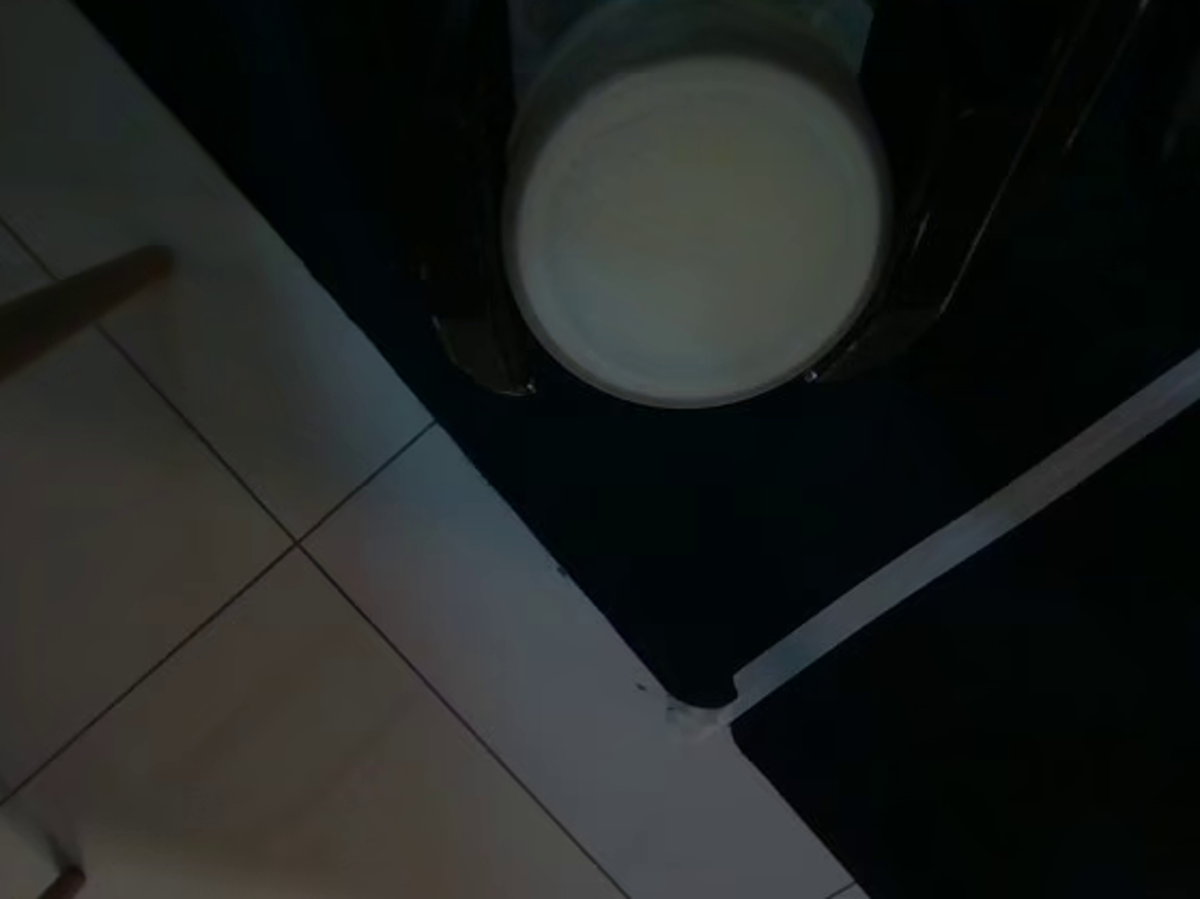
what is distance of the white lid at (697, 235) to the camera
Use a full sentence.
The depth of the white lid at (697, 235) is 7.0 cm.
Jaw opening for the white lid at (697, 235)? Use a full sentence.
In reality, the white lid at (697, 235) is 3.0 cm wide.
